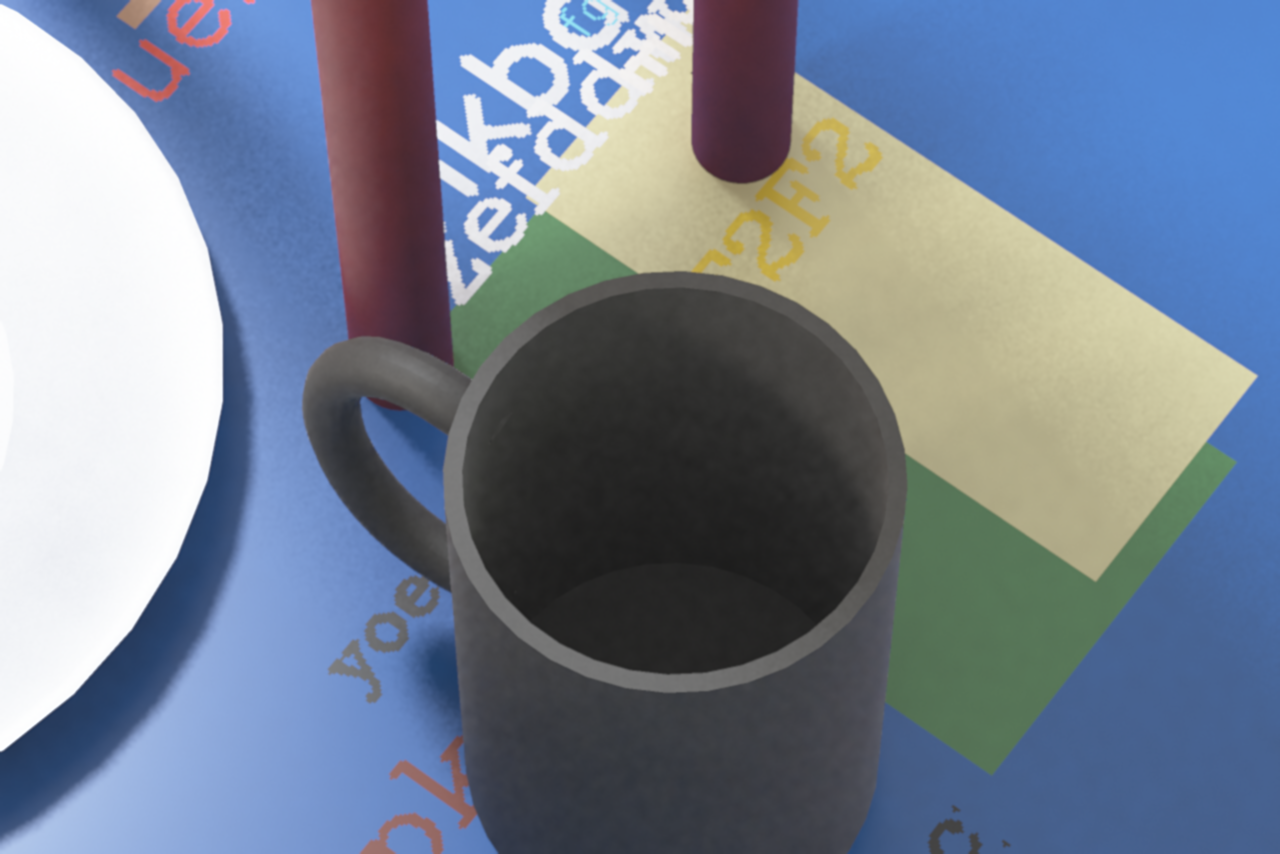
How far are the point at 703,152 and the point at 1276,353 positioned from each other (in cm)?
11.2

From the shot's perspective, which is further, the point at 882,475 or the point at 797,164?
the point at 797,164

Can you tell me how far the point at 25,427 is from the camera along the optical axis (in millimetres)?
985

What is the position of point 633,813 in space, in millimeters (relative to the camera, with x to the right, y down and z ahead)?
(-1, 64, 894)

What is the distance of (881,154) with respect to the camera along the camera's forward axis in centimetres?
101.5

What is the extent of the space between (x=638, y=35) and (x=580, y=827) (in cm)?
18.4

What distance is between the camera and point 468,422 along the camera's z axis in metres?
0.866

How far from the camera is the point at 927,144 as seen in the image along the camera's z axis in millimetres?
1016

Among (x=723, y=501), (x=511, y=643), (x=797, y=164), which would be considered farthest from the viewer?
(x=797, y=164)

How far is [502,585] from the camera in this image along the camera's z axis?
0.941 metres

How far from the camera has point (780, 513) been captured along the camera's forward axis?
0.942m

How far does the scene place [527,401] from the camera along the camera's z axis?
89.1cm

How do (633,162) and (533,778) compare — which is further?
(633,162)

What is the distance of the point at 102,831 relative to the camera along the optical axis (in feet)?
3.140

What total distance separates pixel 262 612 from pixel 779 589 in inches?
3.65

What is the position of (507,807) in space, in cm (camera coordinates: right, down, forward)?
(-2.3, 6.5, 92.6)

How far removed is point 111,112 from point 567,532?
0.125 metres
